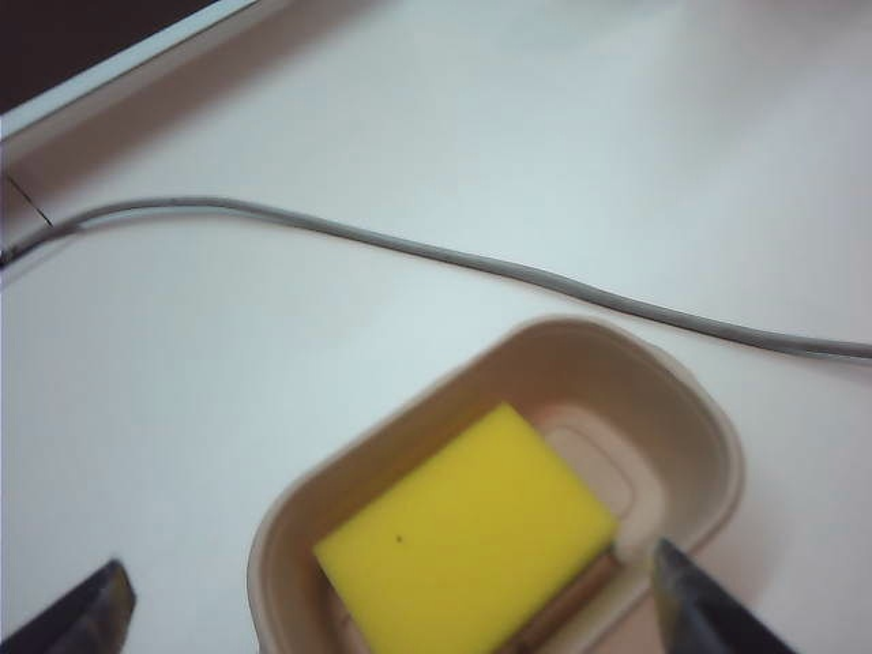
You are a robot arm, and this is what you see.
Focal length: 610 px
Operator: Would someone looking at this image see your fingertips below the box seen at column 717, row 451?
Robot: yep
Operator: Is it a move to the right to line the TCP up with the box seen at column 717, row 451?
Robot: yep
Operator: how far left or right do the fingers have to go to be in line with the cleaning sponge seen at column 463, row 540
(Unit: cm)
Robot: 2.5 right
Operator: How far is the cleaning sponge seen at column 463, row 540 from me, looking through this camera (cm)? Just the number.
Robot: 24.5
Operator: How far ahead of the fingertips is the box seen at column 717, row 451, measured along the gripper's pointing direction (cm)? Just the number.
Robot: 6.0
